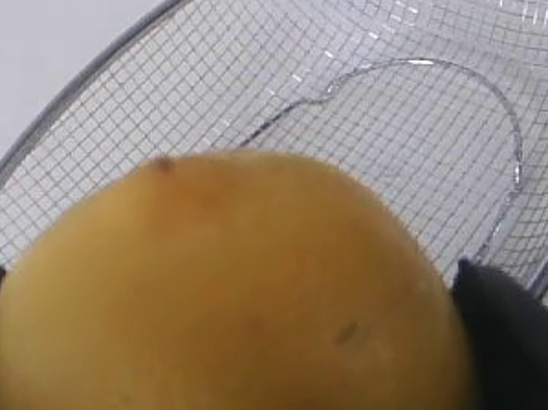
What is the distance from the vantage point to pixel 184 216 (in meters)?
0.10

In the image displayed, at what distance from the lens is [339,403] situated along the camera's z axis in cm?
8.9

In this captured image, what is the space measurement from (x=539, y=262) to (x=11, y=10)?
0.40m

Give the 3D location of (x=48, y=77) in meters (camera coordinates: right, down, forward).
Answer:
(-0.129, -0.073, 0.508)

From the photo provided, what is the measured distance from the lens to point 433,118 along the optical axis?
39.8cm

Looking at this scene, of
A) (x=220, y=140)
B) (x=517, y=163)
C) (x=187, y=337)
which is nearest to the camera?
(x=187, y=337)

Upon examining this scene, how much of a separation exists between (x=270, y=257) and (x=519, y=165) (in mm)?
295

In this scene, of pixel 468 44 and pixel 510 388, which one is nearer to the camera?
pixel 510 388

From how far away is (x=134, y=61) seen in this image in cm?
41.0

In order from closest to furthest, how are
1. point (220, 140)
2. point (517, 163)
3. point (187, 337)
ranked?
point (187, 337), point (517, 163), point (220, 140)

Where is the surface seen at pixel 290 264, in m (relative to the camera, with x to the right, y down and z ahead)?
(0.002, 0.006, 0.093)

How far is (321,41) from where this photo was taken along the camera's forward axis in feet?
1.39

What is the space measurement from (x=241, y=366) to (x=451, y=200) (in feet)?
0.97

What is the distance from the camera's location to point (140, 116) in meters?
0.41

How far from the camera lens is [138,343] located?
8.9 centimetres

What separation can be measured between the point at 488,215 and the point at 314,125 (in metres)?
0.09

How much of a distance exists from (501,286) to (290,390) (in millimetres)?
35

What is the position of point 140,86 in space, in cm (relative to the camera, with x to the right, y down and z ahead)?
(-6.2, -5.4, 41.2)

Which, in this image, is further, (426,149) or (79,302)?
(426,149)

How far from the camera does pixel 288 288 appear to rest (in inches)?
3.61

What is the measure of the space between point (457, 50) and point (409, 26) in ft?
0.08

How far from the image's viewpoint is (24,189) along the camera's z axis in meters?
0.38

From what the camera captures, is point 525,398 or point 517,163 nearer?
point 525,398
